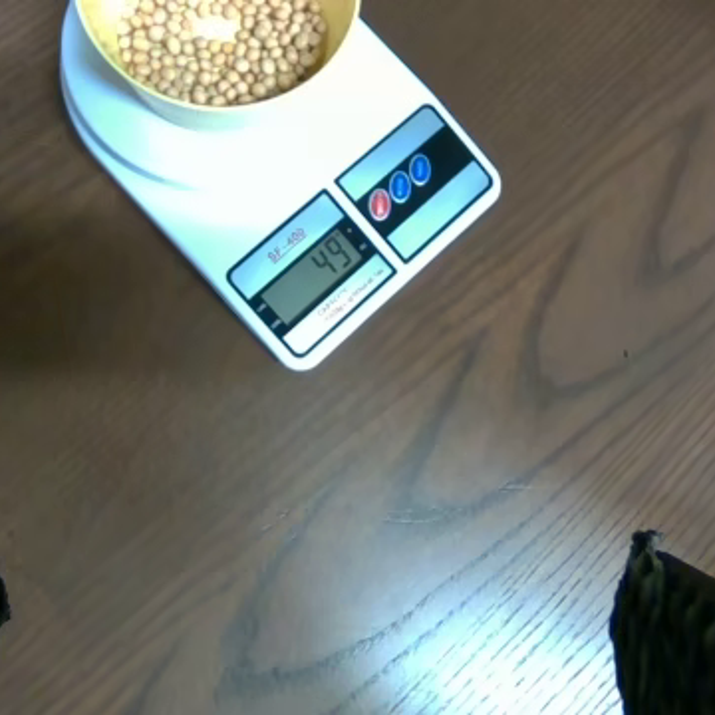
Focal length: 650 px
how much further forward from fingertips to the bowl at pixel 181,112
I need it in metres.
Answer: 0.215 m.
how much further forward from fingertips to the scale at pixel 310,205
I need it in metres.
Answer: 0.251 m.
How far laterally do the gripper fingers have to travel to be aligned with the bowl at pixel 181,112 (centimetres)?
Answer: Approximately 5.5 cm left.
